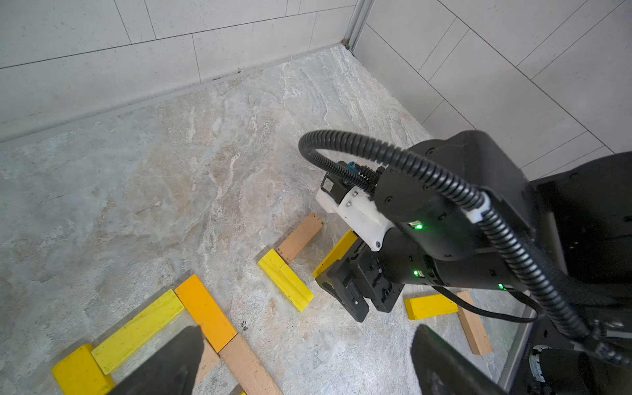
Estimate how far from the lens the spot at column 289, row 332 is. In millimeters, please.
298
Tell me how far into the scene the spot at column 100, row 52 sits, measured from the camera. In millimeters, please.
316
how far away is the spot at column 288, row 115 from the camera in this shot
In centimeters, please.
45.1
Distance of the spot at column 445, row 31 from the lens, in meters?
0.505
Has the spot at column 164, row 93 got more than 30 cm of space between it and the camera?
yes
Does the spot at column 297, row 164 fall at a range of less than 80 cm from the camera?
yes
